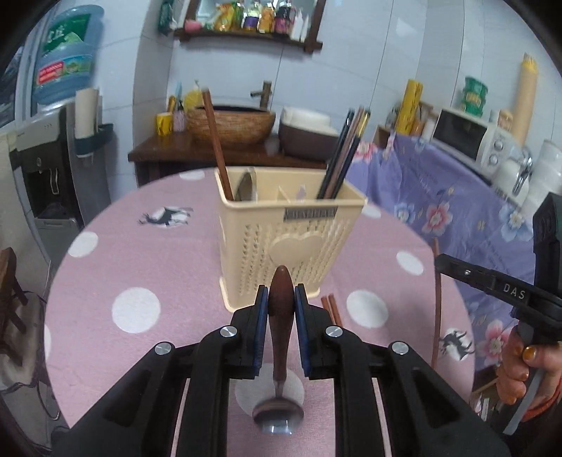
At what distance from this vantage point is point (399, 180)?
0.928 m

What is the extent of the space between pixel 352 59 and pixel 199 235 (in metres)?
1.264

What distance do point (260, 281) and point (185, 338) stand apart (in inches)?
4.37

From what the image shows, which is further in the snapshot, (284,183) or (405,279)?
(405,279)

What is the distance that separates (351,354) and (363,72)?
4.605 ft

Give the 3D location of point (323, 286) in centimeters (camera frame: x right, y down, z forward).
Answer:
(6.3, 7.5, 31.1)

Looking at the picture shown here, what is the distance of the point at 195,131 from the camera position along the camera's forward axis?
72.4 centimetres

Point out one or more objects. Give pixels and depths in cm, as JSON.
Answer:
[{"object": "cream perforated plastic utensil caddy", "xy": [281, 246], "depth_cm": 19.8}, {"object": "wooden-handled metal spoon", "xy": [281, 316], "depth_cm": 11.6}, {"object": "round pink polka-dot tablecloth", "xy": [140, 246], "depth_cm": 29.8}]

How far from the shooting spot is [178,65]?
0.769 meters

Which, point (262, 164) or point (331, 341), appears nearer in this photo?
point (331, 341)

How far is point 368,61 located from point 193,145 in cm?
110.2

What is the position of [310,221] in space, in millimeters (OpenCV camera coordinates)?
(26, -13, 190)

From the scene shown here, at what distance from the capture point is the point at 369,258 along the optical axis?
385 mm

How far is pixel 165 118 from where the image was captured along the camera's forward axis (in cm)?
80.5

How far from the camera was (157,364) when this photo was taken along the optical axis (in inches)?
2.16

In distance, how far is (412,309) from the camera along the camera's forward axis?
0.296 metres

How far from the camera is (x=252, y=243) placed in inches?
7.20

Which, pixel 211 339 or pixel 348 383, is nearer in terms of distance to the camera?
pixel 348 383
